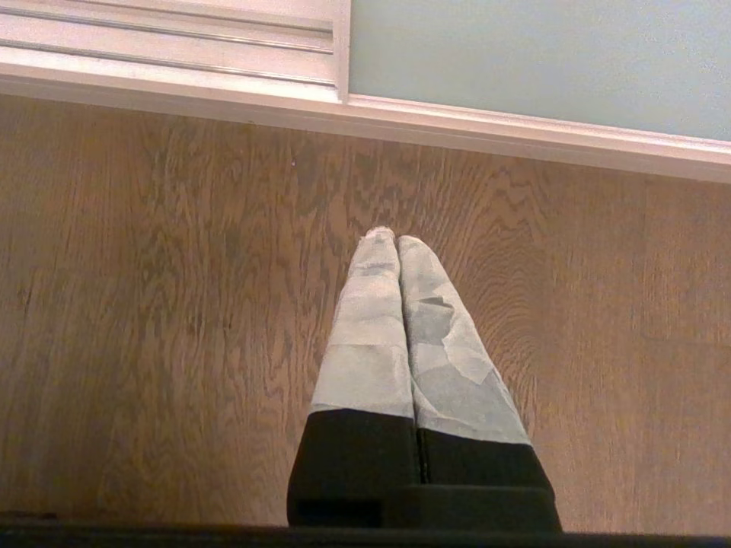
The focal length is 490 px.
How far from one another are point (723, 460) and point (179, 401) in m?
0.679

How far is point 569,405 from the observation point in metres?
0.616

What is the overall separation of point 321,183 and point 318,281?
125 mm

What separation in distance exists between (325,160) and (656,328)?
0.475 m

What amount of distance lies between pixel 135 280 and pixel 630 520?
2.217 ft

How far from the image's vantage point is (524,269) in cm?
62.9

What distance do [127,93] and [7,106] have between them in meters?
0.166

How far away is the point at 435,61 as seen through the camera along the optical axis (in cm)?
47.8

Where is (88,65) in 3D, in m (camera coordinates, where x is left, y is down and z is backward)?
(0.323, -0.244, -0.555)

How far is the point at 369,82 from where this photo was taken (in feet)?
1.728

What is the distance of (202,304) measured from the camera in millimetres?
595

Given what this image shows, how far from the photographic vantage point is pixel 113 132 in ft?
2.011

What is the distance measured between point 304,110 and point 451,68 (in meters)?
0.191

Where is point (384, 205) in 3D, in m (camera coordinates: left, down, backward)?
(-0.023, -0.087, -0.625)

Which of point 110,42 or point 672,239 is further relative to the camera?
point 672,239

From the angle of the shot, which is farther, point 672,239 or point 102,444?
point 672,239

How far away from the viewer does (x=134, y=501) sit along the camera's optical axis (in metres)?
0.561

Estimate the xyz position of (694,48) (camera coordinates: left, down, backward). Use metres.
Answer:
(-0.285, -0.196, -0.432)

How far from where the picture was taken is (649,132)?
0.570 meters

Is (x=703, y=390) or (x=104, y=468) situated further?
(x=703, y=390)

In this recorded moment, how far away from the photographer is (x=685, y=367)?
0.635 metres
